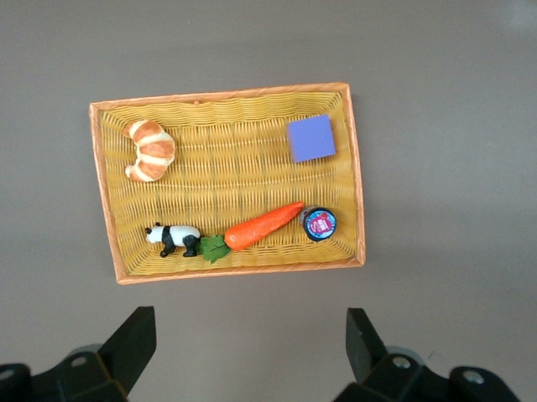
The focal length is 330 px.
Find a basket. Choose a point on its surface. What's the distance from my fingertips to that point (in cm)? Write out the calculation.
Where the fingertips would meet: pixel (250, 327), depth ~ 16.4 cm
Basket: pixel (233, 172), depth ~ 55.3 cm
Forward = object depth - fingertip depth = 55.3 - 16.4 = 38.9 cm
Right of the fingertips ~ -5.3 cm
Down from the fingertips ~ -11.8 cm
Distance = sqrt(forward**2 + right**2 + down**2) = sqrt(38.9**2 + (-5.3)**2 + (-11.8)**2) = 41.0 cm
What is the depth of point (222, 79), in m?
0.54
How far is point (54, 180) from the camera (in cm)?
55.6
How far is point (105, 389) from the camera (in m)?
0.08
